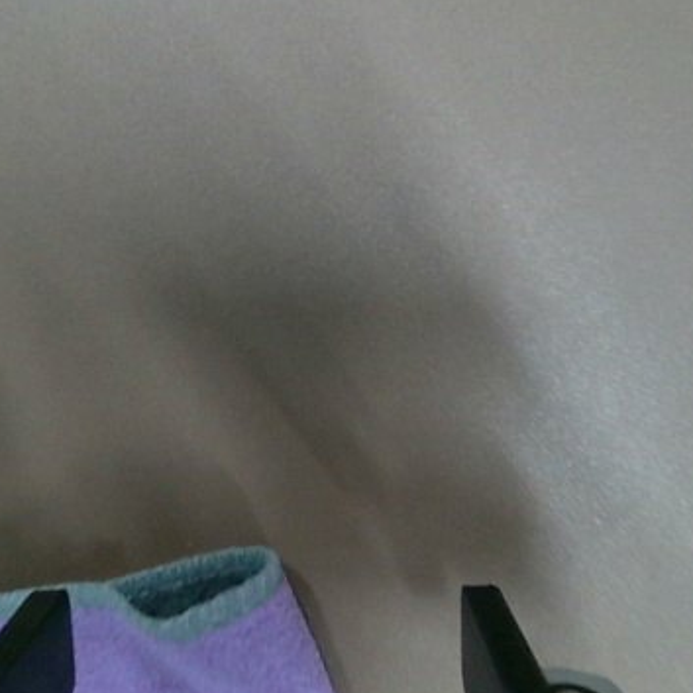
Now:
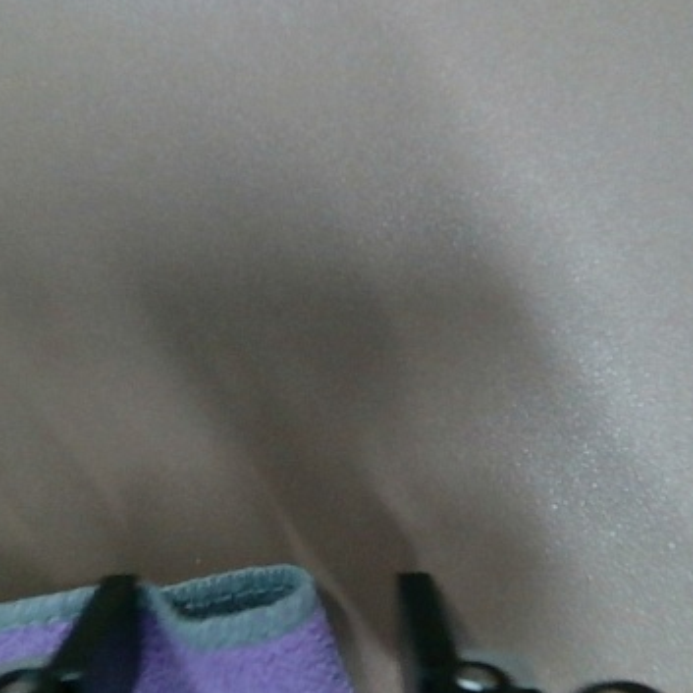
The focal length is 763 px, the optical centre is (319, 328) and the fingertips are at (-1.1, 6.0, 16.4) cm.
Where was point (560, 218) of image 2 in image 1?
[523, 228]
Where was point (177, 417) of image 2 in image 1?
[183, 407]
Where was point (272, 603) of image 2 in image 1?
[242, 583]
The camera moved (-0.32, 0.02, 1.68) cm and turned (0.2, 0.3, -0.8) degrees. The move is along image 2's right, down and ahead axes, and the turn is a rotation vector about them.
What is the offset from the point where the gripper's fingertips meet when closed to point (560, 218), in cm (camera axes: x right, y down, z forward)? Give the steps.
In image 1: (523, 228)
Lens distortion: small
Corrected for the turn = (523, 228) rotated by (-0.2, -0.3, 0.8) degrees = (520, 234)
Parallax in x = 520 - 560 = -40 px
Pixels from centre = 520 - 319 = 201 px
Depth = (focal length · move right - pixels from centre · move ahead) / parallax = (763 · (-0.32) - 201 · 1.68) / (-40) = (-244.16 - 337.68) / (-40) = -581.84 / (-40) = 14.5 cm
Right of the camera = (x - centre x) · depth / focal length = (560 - 319) · 14.5 / 763 = 4.6 cm
Down from the camera = (y - centre y) · depth / focal length = (218 - 328) · 14.5 / 763 = -2.1 cm
Offset = (right, down, depth) - fingertips = (4.6, -2.1, 14.5) - (-1.1, 6.0, 16.4) = (5.7, -8.1, -1.9) cm
Is that point where the fingertips would close? no
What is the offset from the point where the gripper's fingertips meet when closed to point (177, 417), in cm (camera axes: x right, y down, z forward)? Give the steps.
In image 1: (183, 407)
Lens distortion: small
Corrected for the turn = (183, 407) rotated by (-0.2, -0.3, 0.8) degrees = (178, 408)
Parallax in y = 408 - 417 = -9 px, too small to triangulate
Depth by eye ≈ 15.4 cm
Right of the camera = (x - centre x) · depth / focal length = (177 - 319) · 15.4 / 763 = -2.9 cm
Down from the camera = (y - centre y) · depth / focal length = (417 - 328) · 15.4 / 763 = 1.8 cm
Offset = (right, down, depth) - fingertips = (-2.9, 1.8, 15.4) - (-1.1, 6.0, 16.4) = (-1.8, -4.2, -1.0) cm
Is that point where the fingertips would close? no
